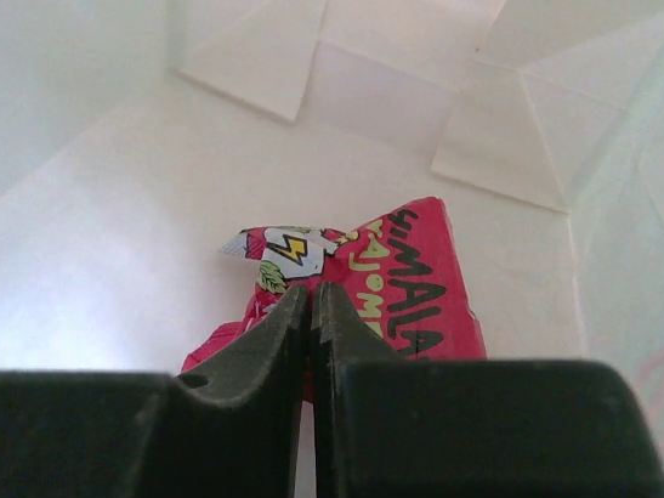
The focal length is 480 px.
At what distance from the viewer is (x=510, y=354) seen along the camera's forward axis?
0.20m

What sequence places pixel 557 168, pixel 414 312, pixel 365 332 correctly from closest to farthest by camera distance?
pixel 365 332
pixel 414 312
pixel 557 168

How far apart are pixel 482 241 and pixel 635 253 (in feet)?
0.25

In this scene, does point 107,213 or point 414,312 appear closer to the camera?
point 414,312

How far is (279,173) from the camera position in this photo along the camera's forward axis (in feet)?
0.72

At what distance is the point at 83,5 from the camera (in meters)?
0.24

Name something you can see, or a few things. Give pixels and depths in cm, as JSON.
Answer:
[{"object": "red foil snack packet", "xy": [407, 293], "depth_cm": 16.1}]

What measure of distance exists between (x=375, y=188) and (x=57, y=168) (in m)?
0.14

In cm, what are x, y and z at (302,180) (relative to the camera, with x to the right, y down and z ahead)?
(-1.3, -3.1, 21.8)

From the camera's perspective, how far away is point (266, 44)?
0.792 ft

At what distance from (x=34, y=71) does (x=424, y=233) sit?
0.652 ft

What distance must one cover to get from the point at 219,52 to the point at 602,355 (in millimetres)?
229

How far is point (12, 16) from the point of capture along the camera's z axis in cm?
23.4

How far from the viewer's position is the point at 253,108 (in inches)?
9.14

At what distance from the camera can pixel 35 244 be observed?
0.19 metres

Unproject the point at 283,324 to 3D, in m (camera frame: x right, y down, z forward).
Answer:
(-0.011, 0.016, 0.105)

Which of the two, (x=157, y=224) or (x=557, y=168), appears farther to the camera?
(x=557, y=168)

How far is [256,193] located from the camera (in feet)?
0.70
